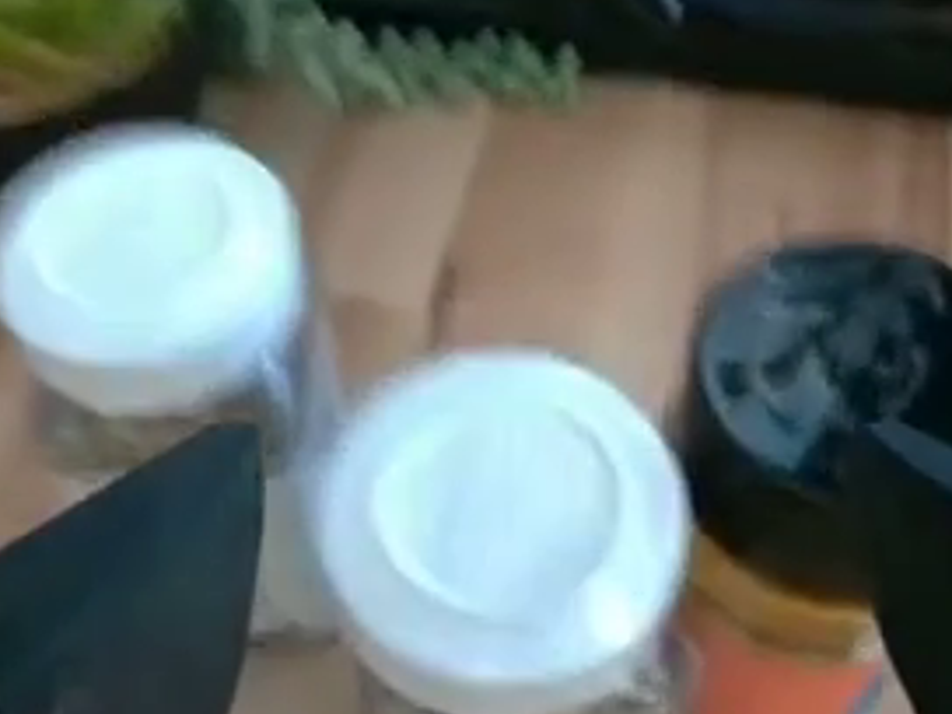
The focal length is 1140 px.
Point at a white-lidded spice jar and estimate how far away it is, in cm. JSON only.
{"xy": [498, 484], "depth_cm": 14.2}
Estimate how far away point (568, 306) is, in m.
0.289
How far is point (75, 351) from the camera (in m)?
0.158
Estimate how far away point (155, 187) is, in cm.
17.0
